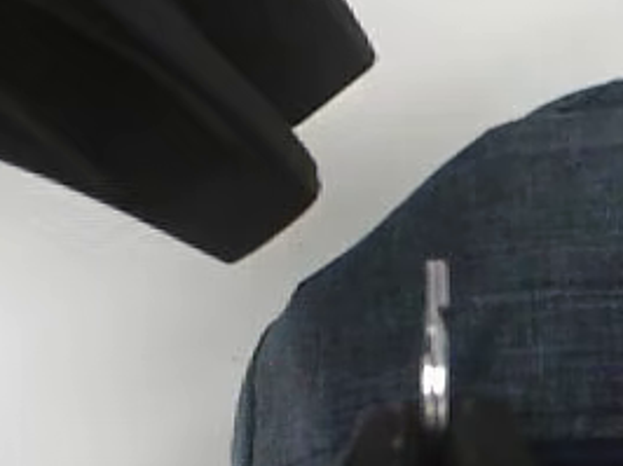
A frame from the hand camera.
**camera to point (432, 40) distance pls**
approximately 49.2 cm

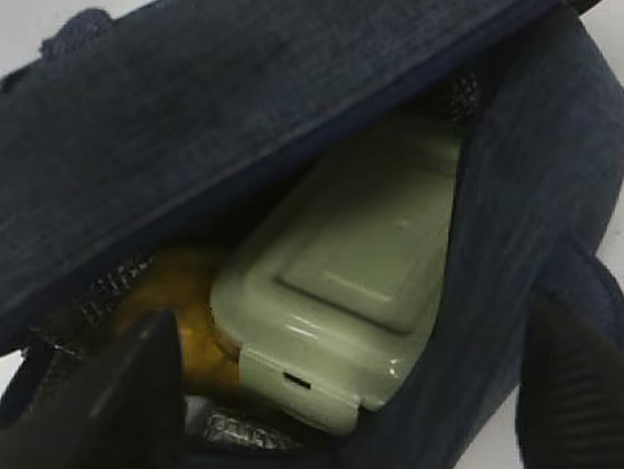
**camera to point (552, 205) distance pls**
approximately 20.3 cm

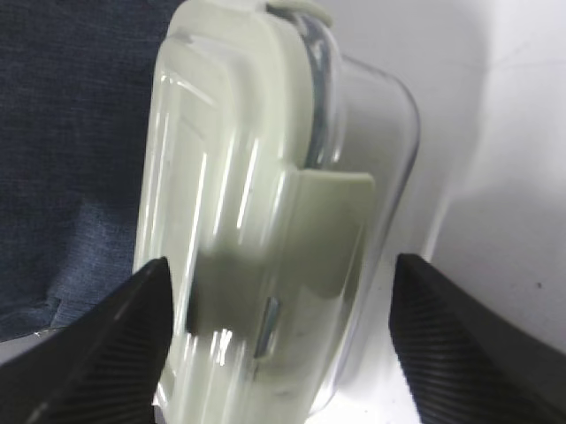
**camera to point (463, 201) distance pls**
approximately 12.0 cm

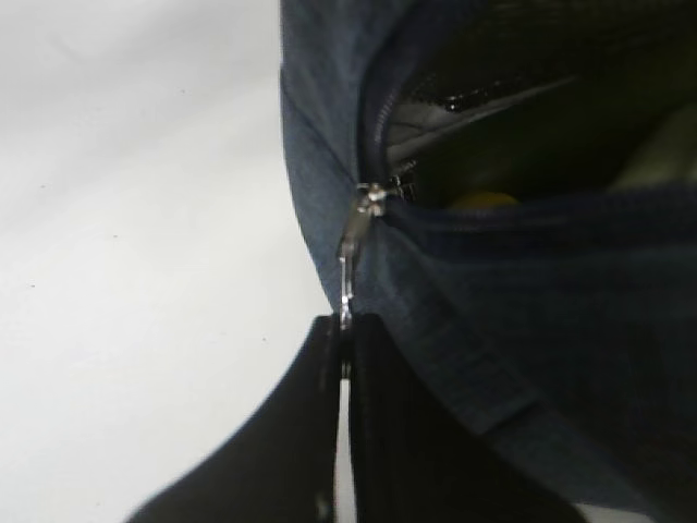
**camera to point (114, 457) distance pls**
approximately 19.1 cm

